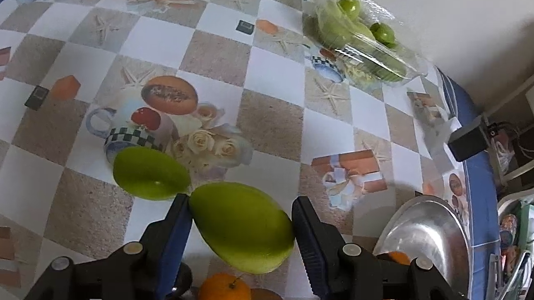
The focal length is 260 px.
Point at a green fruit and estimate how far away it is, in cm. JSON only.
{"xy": [240, 222], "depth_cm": 9.9}
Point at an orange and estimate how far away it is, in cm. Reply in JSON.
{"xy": [224, 296], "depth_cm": 14.2}
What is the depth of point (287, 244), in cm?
10.1
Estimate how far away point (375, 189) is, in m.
0.248
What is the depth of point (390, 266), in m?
0.065
